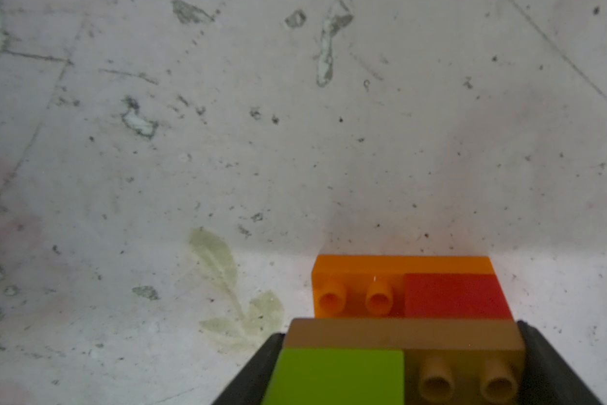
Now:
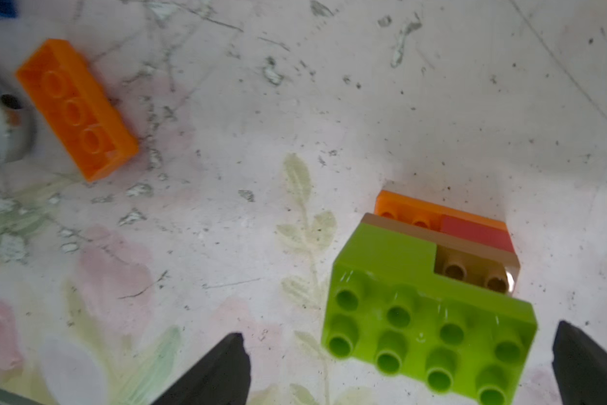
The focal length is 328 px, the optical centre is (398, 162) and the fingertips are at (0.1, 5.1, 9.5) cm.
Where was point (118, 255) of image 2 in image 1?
out of view
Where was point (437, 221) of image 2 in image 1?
[401, 291]
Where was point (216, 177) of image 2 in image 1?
[94, 277]
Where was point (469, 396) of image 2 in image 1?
out of view
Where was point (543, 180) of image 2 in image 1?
[548, 204]
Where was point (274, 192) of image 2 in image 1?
[185, 281]
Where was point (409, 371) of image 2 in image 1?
out of view
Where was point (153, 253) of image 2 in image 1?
[31, 387]
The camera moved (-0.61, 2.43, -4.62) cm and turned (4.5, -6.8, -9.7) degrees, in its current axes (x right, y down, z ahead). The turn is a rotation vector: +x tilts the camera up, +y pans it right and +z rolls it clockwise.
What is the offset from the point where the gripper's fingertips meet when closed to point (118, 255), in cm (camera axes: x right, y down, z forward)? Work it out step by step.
Same point in image 1: out of view, so can't triangulate
Depth ~ 20.5 cm
Right of the camera ~ -17.6 cm
Down from the camera ~ 5.5 cm
Offset = (right, down, depth) - fingertips = (-17.6, 5.5, 20.5) - (0.1, 5.1, 9.5) = (-17.7, 0.4, 11.0) cm
Between the fingers? no
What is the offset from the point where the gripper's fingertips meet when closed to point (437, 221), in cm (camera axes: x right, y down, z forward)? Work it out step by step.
Same point in image 1: (401, 291)
Lens distortion: small
With the camera's turn undone = (401, 291) rotated by (-4.5, 6.8, 9.7) degrees = (416, 324)
Shift in y = 324 - 221 = 103 px
Pixels from centre = 324 - 162 = 162 px
Depth = (focal length * move down - pixels from centre * move ahead) / shift = (328 * 2.43 - 162 * (-4.62)) / 103 = (797.04 - (-748.44)) / 103 = 1545.48 / 103 = 15.0 cm
Right of the camera ~ 1.8 cm
Down from the camera ~ 2.5 cm
Offset = (right, down, depth) - fingertips = (1.8, 2.5, 15.0) - (0.1, 5.1, 9.5) = (1.7, -2.6, 5.5) cm
Between the fingers? no
